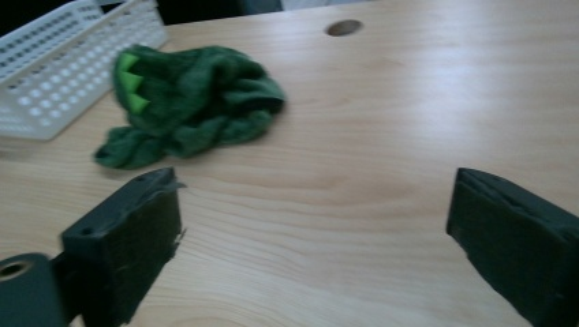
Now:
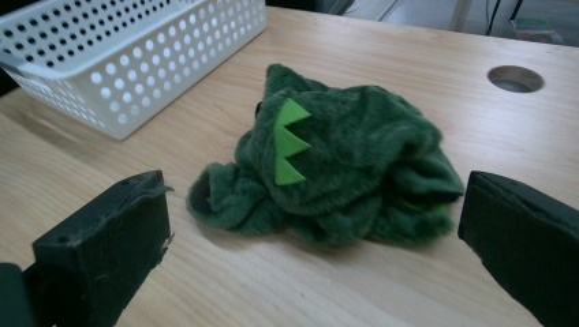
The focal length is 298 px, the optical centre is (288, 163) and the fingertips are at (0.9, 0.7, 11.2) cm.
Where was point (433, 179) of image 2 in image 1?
[250, 92]
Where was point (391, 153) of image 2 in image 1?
[206, 76]
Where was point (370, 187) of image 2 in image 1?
[202, 103]
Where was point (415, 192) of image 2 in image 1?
[237, 103]
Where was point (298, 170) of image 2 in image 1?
[144, 98]
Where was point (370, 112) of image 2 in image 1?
[201, 59]
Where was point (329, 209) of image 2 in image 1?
[177, 123]
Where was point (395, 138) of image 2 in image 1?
[206, 66]
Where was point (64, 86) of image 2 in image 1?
out of view
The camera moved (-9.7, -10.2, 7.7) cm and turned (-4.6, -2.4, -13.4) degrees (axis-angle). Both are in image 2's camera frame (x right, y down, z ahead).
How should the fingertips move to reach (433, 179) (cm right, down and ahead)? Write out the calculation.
Match in image 1: (250, 92)
Lens distortion: small
Without the rotation = (250, 92) rotated by (4.6, 2.4, 13.4) degrees = (282, 61)
Disparity in x = 282 - 433 = -151 px
Pixels from centre = 282 - 288 = -6 px
Depth = (focal length * move right - pixels from centre * move ahead) / disparity = (298 * (-9.7) - (-6) * 7.7) / (-151) = (-2890.6 - (-46.2)) / (-151) = -2844.4 / (-151) = 18.8 cm
Right of the camera = (x - centre x) * depth / focal length = (433 - 288) * 18.8 / 298 = 9.1 cm
Down from the camera = (y - centre y) * depth / focal length = (179 - 163) * 18.8 / 298 = 1.0 cm
From the fingertips = (right, down, depth) - fingertips = (9.1, 1.0, 18.8) - (0.9, 0.7, 11.2) = (8.2, 0.3, 7.6) cm
Between the fingers? no
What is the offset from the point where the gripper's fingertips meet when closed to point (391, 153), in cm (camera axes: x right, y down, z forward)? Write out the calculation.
Match in image 1: (206, 76)
Lens distortion: small
Without the rotation = (206, 76) rotated by (4.6, 2.4, 13.4) degrees = (243, 35)
Disparity in x = 243 - 391 = -148 px
Pixels from centre = 243 - 288 = -45 px
Depth = (focal length * move right - pixels from centre * move ahead) / disparity = (298 * (-9.7) - (-45) * 7.7) / (-148) = (-2890.6 - (-346.5)) / (-148) = -2544.1 / (-148) = 17.2 cm
Right of the camera = (x - centre x) * depth / focal length = (391 - 288) * 17.2 / 298 = 5.9 cm
Down from the camera = (y - centre y) * depth / focal length = (153 - 163) * 17.2 / 298 = -0.6 cm
From the fingertips = (right, down, depth) - fingertips = (5.9, -0.6, 17.2) - (0.9, 0.7, 11.2) = (5.0, -1.3, 6.0) cm
Between the fingers? no
